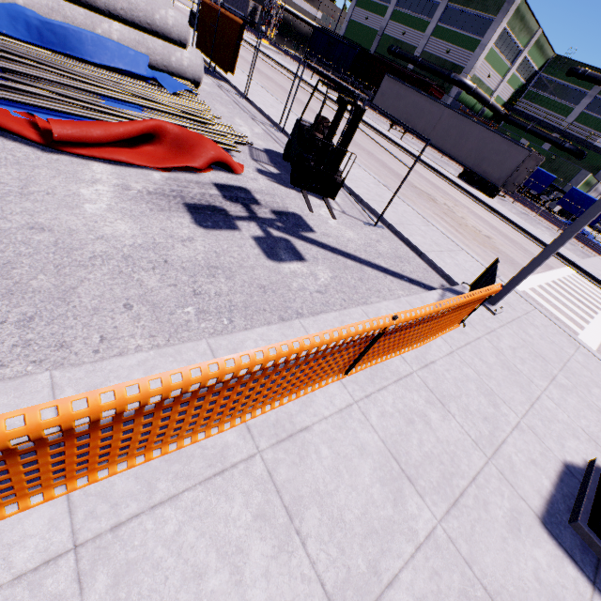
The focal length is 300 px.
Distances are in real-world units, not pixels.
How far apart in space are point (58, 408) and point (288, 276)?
3.68 meters

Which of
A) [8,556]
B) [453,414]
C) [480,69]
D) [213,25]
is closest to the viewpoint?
[8,556]

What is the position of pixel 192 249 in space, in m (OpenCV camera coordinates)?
(-1.55, -0.74, 4.32)

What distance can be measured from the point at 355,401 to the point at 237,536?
5.64 ft

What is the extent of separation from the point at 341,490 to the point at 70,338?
276 cm

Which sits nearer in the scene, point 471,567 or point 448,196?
point 471,567

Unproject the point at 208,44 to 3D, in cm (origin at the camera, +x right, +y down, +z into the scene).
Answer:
(-439, -1214, 1426)

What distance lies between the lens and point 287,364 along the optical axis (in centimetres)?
241

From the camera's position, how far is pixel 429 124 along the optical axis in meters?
24.8

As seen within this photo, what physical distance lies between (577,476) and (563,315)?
7.54 metres

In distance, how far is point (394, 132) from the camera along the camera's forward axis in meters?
31.8

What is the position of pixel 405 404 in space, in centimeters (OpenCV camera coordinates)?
(126, 125, 361)

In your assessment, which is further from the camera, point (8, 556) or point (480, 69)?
point (480, 69)

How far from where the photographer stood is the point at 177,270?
3.88 m

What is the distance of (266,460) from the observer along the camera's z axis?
8.22 ft

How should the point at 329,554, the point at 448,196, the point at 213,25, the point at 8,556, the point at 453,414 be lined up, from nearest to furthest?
the point at 8,556
the point at 329,554
the point at 453,414
the point at 213,25
the point at 448,196

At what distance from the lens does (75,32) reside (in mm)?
6922

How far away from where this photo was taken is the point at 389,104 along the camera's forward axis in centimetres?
2745

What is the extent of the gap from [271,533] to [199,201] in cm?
494

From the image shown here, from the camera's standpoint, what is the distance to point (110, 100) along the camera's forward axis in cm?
645

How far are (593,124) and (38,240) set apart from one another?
59365mm

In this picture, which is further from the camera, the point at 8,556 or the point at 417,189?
the point at 417,189

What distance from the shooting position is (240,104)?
38.9ft
